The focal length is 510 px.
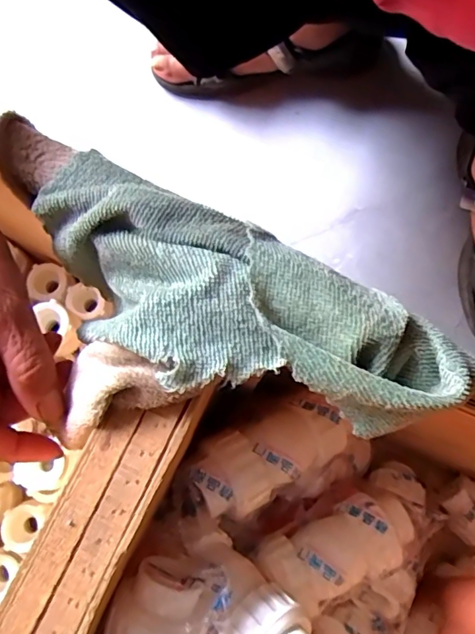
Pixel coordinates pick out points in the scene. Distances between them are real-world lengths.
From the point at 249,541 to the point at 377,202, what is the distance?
1.218 feet

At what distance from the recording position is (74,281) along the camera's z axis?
0.476 meters

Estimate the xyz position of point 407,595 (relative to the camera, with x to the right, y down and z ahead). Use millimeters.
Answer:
(119, 196, 371)

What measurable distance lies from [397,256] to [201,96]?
11.02 inches

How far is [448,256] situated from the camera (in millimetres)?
546

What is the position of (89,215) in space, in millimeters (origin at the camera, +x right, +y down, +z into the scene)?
(-73, -50, 250)

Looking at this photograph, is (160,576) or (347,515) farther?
(347,515)

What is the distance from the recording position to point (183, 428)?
0.240 meters

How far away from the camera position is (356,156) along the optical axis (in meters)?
0.565

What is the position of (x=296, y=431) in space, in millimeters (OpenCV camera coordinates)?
(38, 74, 336)

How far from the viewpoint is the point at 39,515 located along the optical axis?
434 mm

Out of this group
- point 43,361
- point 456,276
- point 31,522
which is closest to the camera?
point 43,361

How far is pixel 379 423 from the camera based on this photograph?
0.777ft

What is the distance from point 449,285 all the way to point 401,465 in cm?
19.7

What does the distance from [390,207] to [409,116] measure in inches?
4.48

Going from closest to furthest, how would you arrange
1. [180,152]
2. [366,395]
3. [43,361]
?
[366,395], [43,361], [180,152]

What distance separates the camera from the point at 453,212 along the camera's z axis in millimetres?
558

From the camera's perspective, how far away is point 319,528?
34.7cm

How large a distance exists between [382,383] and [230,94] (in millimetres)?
468

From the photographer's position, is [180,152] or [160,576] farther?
[180,152]

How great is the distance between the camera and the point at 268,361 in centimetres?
23.5

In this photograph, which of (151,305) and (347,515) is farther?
(347,515)

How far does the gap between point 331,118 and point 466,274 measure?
0.223 metres
